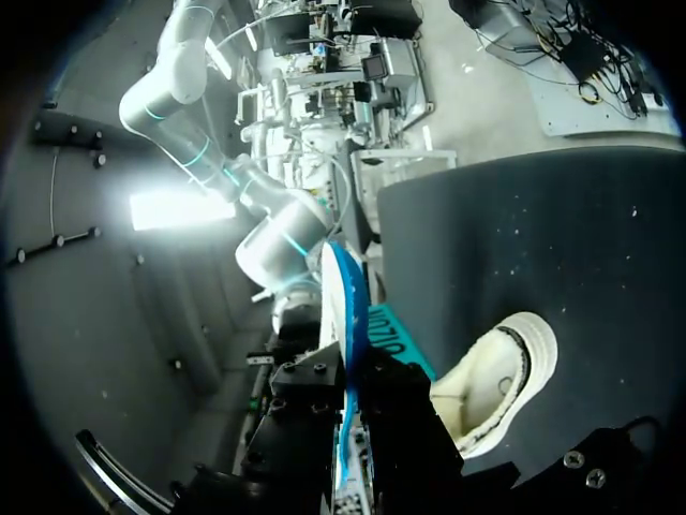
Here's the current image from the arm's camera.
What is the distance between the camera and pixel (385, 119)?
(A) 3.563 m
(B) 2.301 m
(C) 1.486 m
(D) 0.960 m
B
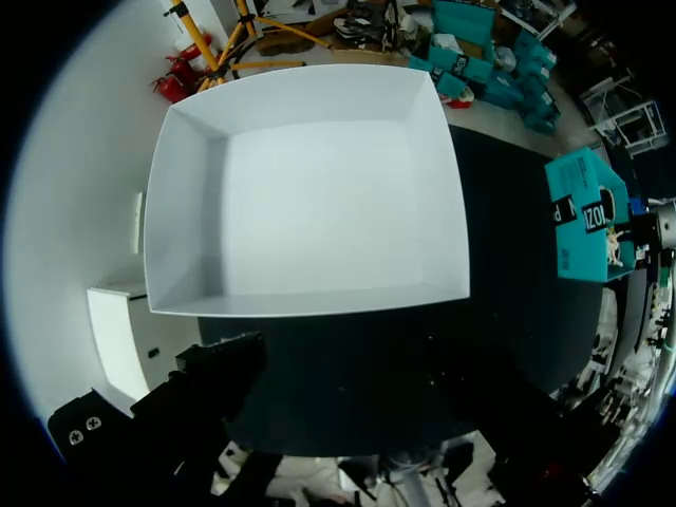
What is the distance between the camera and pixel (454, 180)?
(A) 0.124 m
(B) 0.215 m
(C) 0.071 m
B
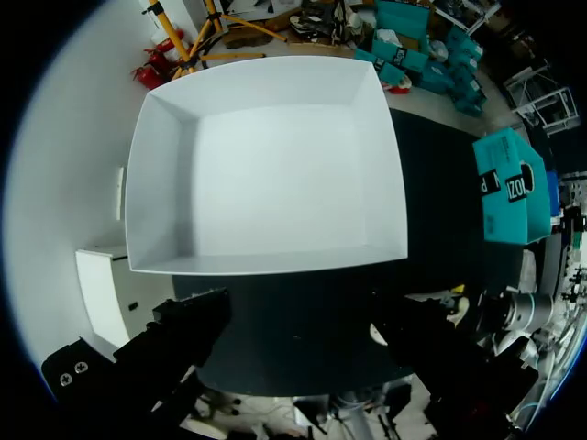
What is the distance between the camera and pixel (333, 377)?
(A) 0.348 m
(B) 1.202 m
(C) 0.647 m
A
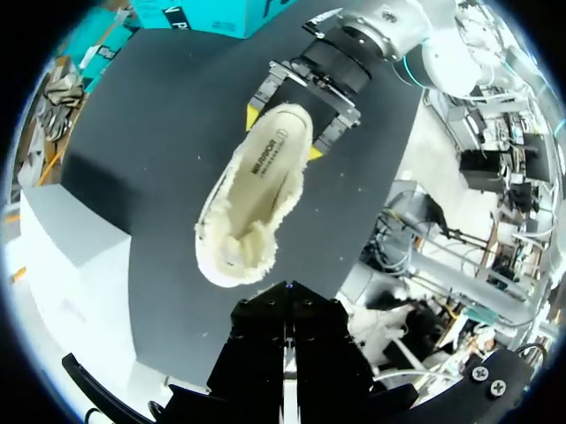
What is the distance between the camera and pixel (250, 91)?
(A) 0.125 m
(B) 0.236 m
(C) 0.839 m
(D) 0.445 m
B
